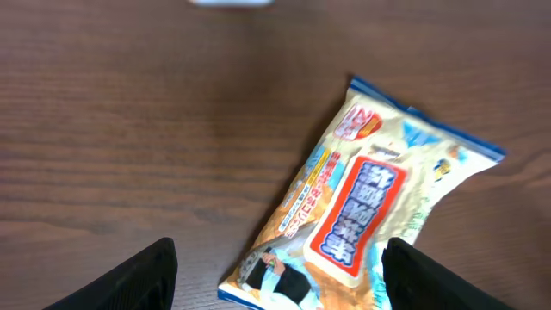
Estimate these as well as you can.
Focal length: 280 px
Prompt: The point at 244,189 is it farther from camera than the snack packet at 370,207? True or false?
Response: true

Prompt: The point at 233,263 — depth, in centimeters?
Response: about 23.6 centimeters

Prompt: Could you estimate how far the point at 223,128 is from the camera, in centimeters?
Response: about 25.1 centimeters

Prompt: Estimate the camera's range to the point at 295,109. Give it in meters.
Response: about 0.267 meters

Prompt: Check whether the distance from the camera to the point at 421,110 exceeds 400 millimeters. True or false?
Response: false

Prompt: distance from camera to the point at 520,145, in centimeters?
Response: about 30.8 centimeters

